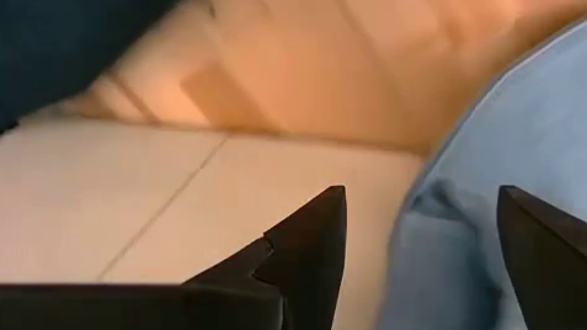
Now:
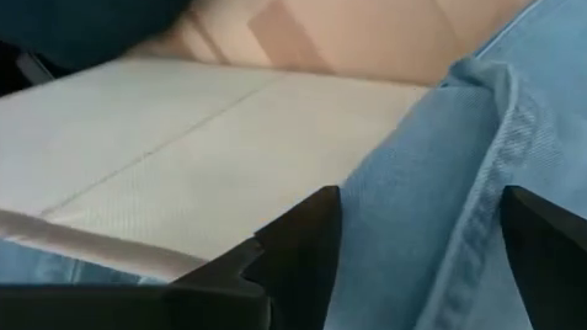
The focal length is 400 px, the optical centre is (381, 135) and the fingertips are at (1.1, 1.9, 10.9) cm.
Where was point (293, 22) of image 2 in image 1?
[233, 83]
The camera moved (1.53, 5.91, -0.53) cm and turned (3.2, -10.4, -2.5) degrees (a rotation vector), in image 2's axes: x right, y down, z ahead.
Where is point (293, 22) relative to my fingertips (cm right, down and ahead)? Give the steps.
Match in image 1: (233, 83)
Lens distortion: small
Without the rotation = (233, 83) rotated by (-3.2, 10.4, 2.5) degrees = (314, 103)
Shift in y = 103 - 22 = 81 px
Pixels from centre = 103 - 135 = -32 px
Depth = (focal length * move down - pixels from centre * move ahead) / shift = (400 * 5.91 - (-32) * (-0.53)) / 81 = (2364 - 16.96) / 81 = 2347.04 / 81 = 29.0 cm
Right of the camera = (x - centre x) * depth / focal length = (293 - 381) * 29.0 / 400 = -6.4 cm
Down from the camera = (y - centre y) * depth / focal length = (22 - 135) * 29.0 / 400 = -8.2 cm
From the fingertips = (right, down, depth) - fingertips = (-6.4, -8.2, 29.0) - (1.1, 1.9, 10.9) = (-7.5, -10.1, 18.1) cm
Between the fingers? no
